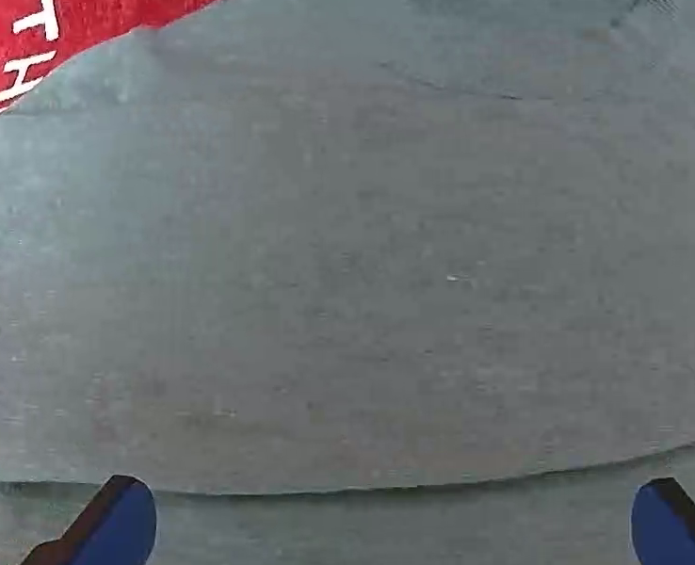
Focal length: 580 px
**Question:** Let me know the depth of the surface at x=80, y=91.
**Answer:** 21.5 cm

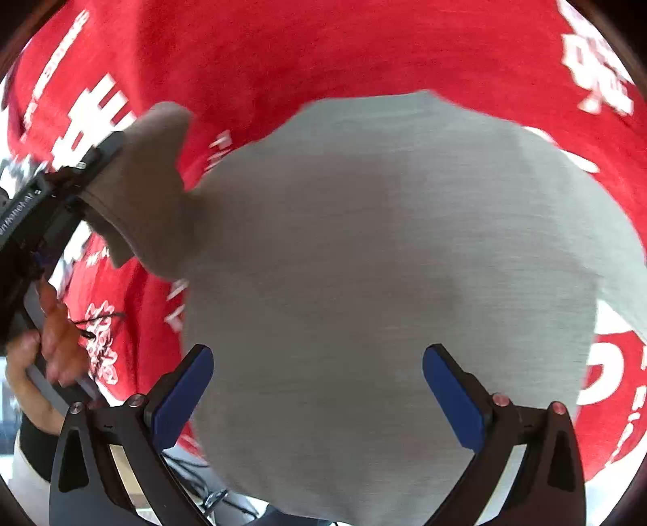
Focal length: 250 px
**Question:** Let me know the depth of the surface at x=467, y=424.
**Answer:** 6.3 cm

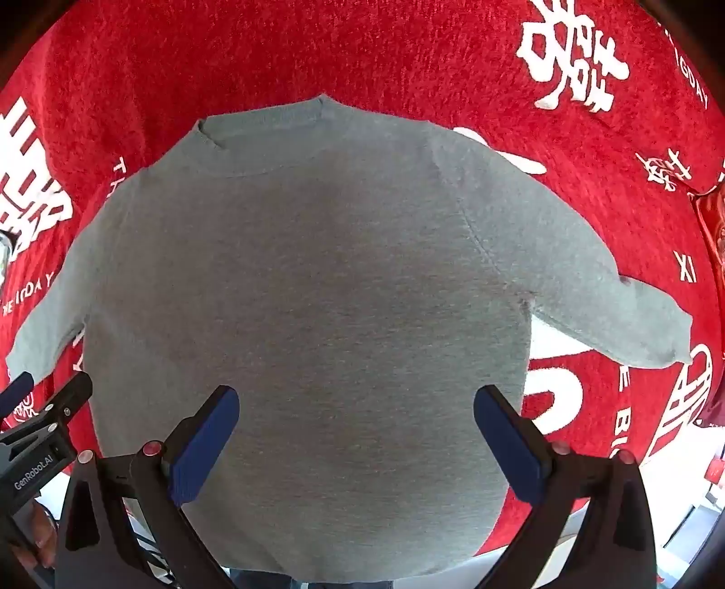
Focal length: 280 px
**Question:** Let me know the depth of the surface at x=239, y=189.
**Answer:** 21.5 cm

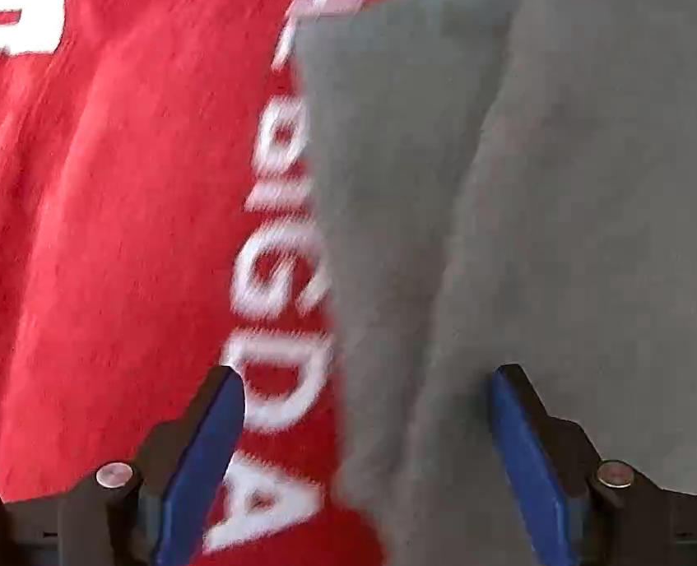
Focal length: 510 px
**Question:** Let me know the depth of the surface at x=168, y=346.
**Answer:** 16.6 cm

